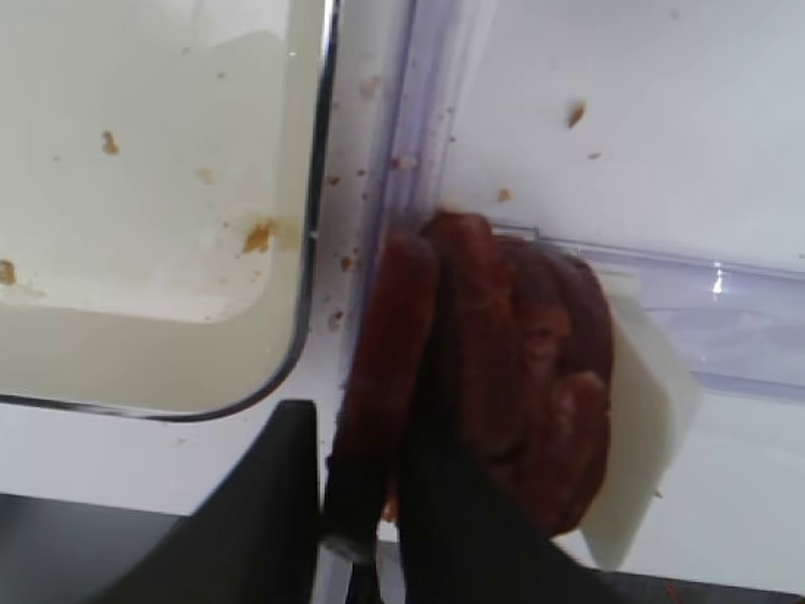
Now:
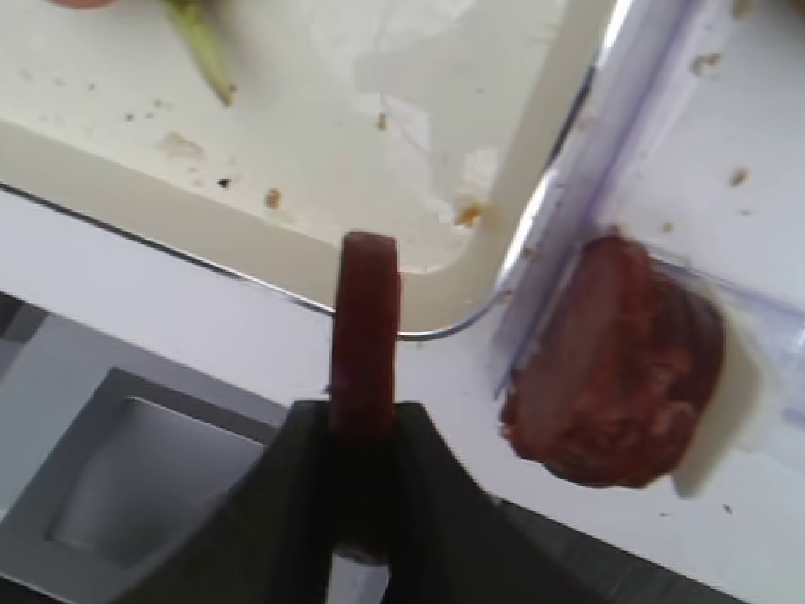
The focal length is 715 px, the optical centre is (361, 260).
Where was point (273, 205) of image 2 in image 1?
[9, 279]
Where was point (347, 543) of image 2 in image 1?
on the gripper
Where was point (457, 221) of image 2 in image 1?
[245, 246]
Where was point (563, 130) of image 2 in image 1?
[319, 108]
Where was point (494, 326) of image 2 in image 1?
[334, 357]
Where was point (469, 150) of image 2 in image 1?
[232, 155]
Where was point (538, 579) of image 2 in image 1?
on the gripper
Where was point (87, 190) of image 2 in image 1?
out of view
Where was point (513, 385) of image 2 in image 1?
hidden
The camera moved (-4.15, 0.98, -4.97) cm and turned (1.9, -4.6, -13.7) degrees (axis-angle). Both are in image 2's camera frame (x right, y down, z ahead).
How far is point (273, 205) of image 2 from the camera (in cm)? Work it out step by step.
In image 1: (9, 279)
Lens distortion: small
Corrected for the turn = (9, 279) rotated by (-1.9, 4.6, 13.7) degrees = (80, 227)
Parallax in x = 80 - 273 = -193 px
Pixels from centre = 80 - 361 = -281 px
Depth = (focal length * move right - pixels from centre * move ahead) / parallax = (715 * (-4.15) - (-281) * (-4.97)) / (-193) = (-2967.25 - 1396.57) / (-193) = -4363.82 / (-193) = 22.6 cm
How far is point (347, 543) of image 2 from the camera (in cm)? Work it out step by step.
In image 1: it moves with the camera, so can't triangulate
Depth ≈ 10.3 cm
